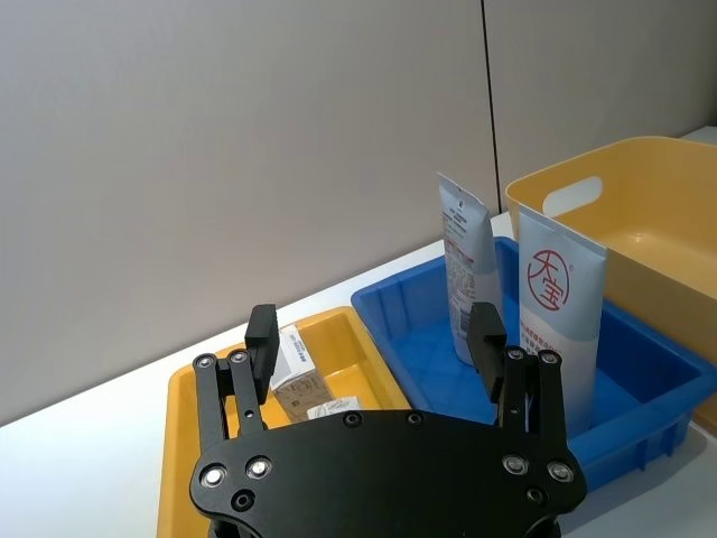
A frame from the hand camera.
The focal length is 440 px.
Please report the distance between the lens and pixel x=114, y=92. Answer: approximately 393 millimeters
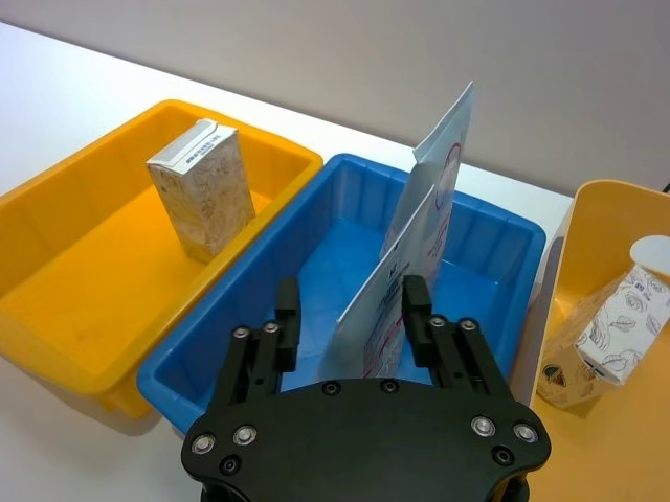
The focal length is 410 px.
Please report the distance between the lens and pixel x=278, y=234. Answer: approximately 293 millimeters
